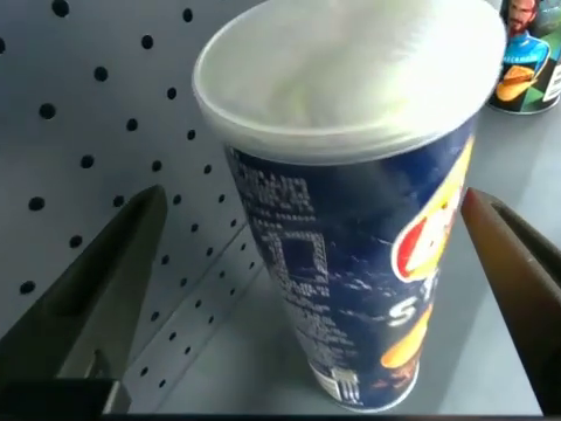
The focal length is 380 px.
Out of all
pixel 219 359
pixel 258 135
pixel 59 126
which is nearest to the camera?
pixel 258 135

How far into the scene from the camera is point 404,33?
9.0 centimetres

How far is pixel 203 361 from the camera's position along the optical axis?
0.868 ft

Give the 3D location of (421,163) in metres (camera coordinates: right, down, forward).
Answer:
(0.030, -0.010, 0.081)

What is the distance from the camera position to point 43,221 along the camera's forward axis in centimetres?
16.3

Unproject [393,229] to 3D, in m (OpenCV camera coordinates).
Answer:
(0.028, 0.005, 0.095)

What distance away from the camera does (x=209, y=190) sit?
0.233m

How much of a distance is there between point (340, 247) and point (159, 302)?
160 mm

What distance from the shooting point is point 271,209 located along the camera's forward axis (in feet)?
0.315

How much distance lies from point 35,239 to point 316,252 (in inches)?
5.01

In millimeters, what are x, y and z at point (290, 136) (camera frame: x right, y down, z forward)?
(2, -15, 78)

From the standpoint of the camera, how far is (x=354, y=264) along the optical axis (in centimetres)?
10.4

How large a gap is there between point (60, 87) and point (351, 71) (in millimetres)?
123

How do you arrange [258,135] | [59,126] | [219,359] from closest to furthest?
[258,135] < [59,126] < [219,359]

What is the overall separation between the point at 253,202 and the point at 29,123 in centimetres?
10.5

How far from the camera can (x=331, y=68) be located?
0.286 feet

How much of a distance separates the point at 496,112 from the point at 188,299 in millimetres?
331

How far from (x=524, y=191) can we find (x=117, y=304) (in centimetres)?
31.2

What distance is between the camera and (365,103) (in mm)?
78

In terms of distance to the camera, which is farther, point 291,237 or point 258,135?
point 291,237

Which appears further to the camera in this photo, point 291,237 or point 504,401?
point 504,401

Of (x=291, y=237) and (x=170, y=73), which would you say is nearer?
(x=291, y=237)

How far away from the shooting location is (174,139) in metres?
0.201
